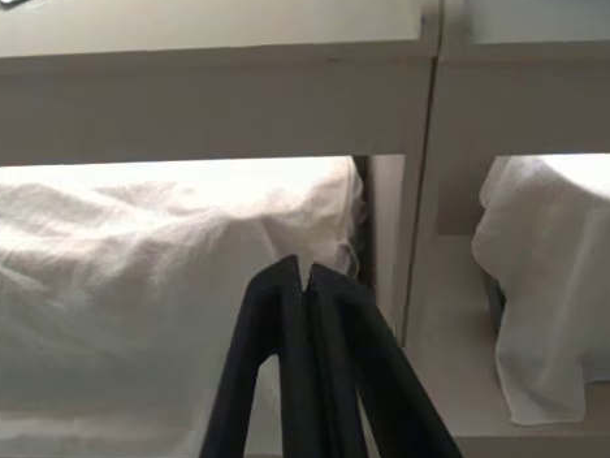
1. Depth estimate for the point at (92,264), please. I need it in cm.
Roughly 94 centimeters.
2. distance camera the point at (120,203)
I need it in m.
Roughly 0.97 meters.
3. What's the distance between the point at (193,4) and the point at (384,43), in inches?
Roughly 6 inches.
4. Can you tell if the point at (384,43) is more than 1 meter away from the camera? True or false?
False.
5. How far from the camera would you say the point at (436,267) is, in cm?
Roughly 116 centimeters.
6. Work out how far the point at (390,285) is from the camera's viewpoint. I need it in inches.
Roughly 32 inches.
